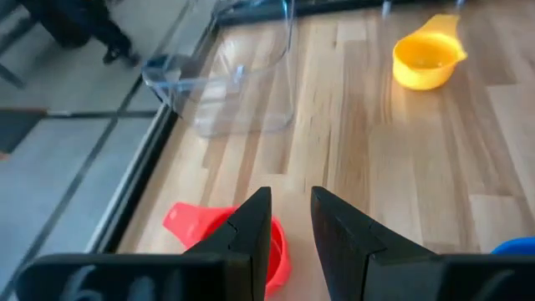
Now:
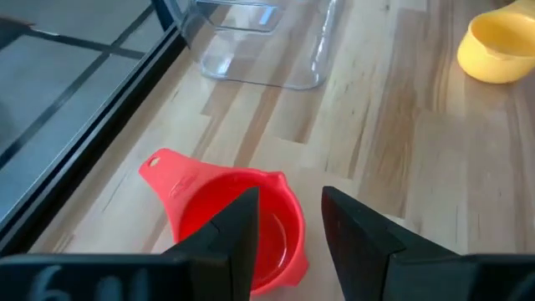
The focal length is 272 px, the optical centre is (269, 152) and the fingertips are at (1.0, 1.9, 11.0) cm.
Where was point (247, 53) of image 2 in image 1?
[228, 110]
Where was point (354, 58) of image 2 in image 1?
[313, 94]
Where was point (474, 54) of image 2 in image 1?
[405, 72]
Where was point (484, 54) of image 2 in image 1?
[411, 70]
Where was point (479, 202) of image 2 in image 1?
[426, 192]
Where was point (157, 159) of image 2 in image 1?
[174, 212]
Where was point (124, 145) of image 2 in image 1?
[148, 205]
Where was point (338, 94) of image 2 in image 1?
[305, 126]
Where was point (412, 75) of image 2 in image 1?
[362, 97]
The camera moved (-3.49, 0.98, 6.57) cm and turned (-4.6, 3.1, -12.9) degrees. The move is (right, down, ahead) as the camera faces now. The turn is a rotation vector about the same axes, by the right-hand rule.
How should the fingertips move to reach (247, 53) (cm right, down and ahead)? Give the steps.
Match in image 1: (228, 110)
Lens distortion: small
Corrected for the turn = (228, 110) rotated by (4.6, -3.1, 12.9) degrees = (225, 77)
Disparity in y = 77 - 53 = 24 px
Pixels from centre = 77 - 152 = -75 px
Depth = (focal length × move down - pixels from centre × move ahead) / disparity = (272 × 0.98 - (-75) × 6.57) / 24 = (266.56 - (-492.75)) / 24 = 759.31 / 24 = 31.6 cm
Right of the camera ≈ -2.5 cm
Down from the camera ≈ -11.7 cm
Offset = (right, down, depth) - fingertips = (-2.5, -11.7, 31.6) - (1.0, 1.9, 11.0) = (-3.5, -13.6, 20.6) cm
Between the fingers? no
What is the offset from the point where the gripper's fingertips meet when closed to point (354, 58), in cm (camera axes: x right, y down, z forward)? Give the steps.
Match in image 1: (313, 94)
Lens distortion: small
Corrected for the turn = (313, 94) rotated by (4.6, -3.1, 12.9) degrees = (313, 81)
Disparity in x = 313 - 354 = -41 px
Pixels from centre = 313 - 269 = 44 px
Depth = (focal length × move right - pixels from centre × move ahead) / disparity = (272 × (-3.49) - 44 × 6.57) / (-41) = (-949.28 - 289.08) / (-41) = -1238.36 / (-41) = 30.2 cm
Right of the camera ≈ 9.5 cm
Down from the camera ≈ -10.6 cm
Offset = (right, down, depth) - fingertips = (9.5, -10.6, 30.2) - (1.0, 1.9, 11.0) = (8.5, -12.5, 19.2) cm
Between the fingers? no
